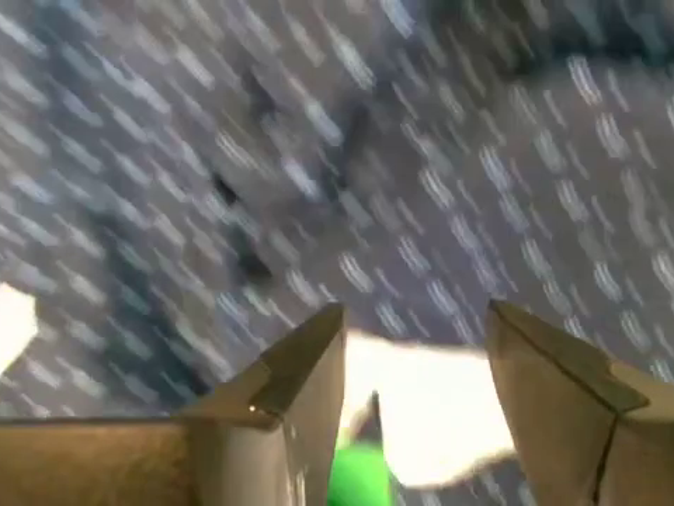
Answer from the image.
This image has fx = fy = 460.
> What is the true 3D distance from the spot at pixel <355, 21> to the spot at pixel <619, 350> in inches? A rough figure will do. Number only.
5
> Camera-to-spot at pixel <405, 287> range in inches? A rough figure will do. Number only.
6
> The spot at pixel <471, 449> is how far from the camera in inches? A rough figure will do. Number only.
6
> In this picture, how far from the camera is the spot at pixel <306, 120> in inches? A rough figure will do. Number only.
6
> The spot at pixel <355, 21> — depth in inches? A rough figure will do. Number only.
6
